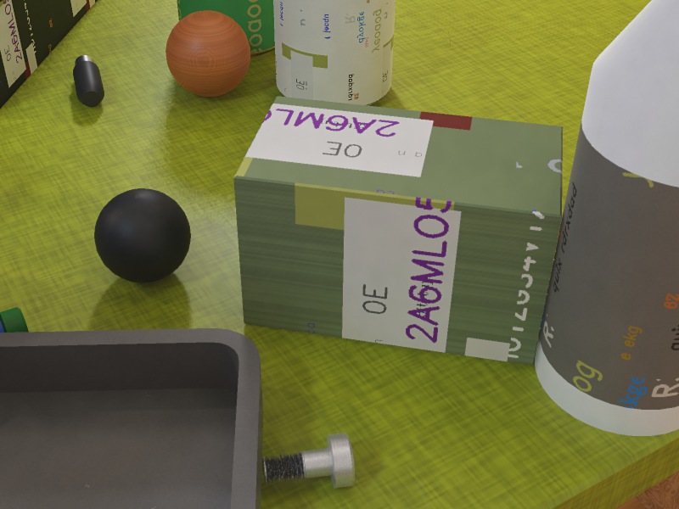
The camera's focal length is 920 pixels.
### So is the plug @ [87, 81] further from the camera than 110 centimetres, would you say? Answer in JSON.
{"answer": false}

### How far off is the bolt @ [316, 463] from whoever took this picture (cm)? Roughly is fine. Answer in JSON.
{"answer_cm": 33}

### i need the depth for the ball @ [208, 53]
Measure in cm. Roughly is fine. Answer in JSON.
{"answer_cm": 53}

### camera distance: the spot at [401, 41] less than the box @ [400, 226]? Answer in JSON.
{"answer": false}

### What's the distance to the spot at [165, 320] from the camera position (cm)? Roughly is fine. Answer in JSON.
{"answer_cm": 40}

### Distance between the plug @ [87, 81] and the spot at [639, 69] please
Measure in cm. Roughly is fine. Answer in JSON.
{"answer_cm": 36}

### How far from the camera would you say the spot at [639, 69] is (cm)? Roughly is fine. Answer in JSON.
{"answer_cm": 28}

